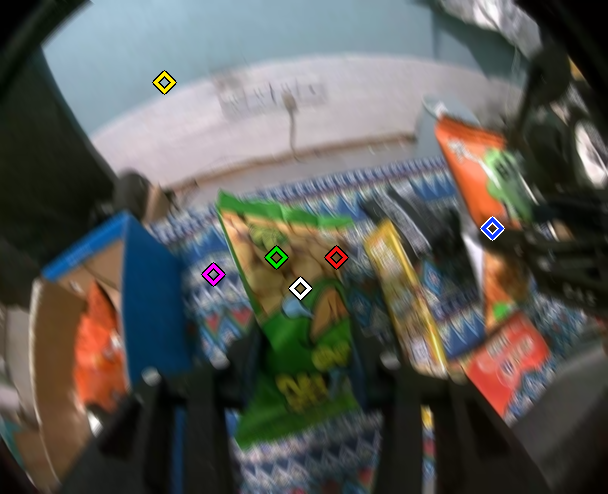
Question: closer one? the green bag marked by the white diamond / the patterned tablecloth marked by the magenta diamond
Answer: The green bag

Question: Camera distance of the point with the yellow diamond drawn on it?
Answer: 0.464 m

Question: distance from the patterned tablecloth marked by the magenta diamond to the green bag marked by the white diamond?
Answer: 0.184 m

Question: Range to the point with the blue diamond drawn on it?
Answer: 0.122 m

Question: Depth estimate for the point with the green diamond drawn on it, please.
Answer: 0.101 m

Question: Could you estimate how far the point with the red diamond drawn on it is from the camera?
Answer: 0.110 m

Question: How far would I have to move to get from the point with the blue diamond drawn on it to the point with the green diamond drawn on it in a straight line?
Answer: 0.146 m

